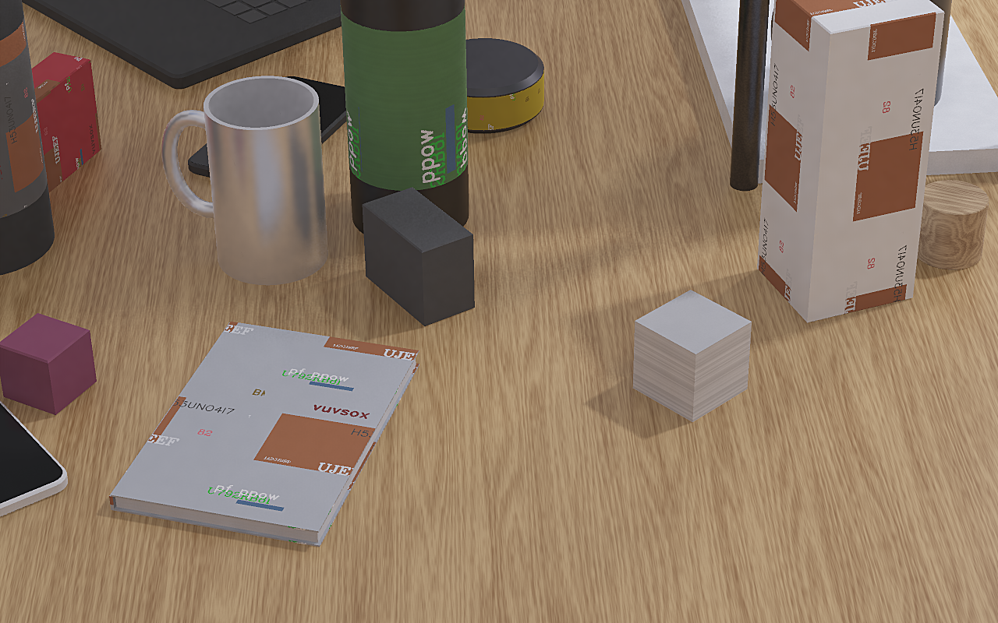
* **sensor-to-box at pixel <847, 150> distance:** 1.27 metres
* **the spot at pixel <466, 364> distance from lens:** 1.29 metres
* **the book at pixel <268, 434> depth:** 1.22 metres
* **camera depth of the cylinder at pixel <953, 224>:** 1.35 metres
* **the spot at pixel <939, 3> camera range:** 1.46 metres
* **point-to-point distance the book at pixel <268, 434>–the spot at pixel <939, 3>:** 0.56 metres
* **the spot at pixel <377, 217> z-depth:** 1.33 metres
* **depth difference (the spot at pixel <339, 93> farther than the spot at pixel <547, 563>):** 0.42 metres
